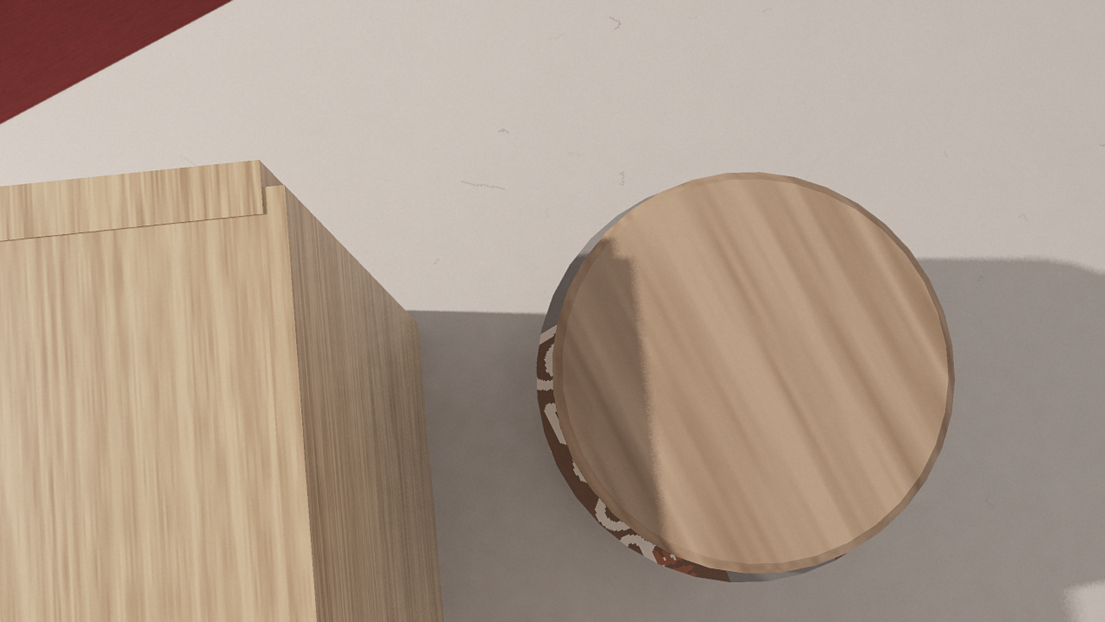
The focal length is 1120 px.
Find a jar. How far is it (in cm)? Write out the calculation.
Position in the image: (745, 377)
Opposite edges: (567, 483), (923, 269)
Apparent size = √((923 − 567)² + (483 − 269)²) = 415 px
True size ≈ 8.5 cm
Distance = focal length × true size ÷ apparent size = 1120 × 8.5 ÷ 415 = 22.9 cm
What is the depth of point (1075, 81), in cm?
35.0
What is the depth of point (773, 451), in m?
0.22
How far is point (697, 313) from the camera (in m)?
0.22
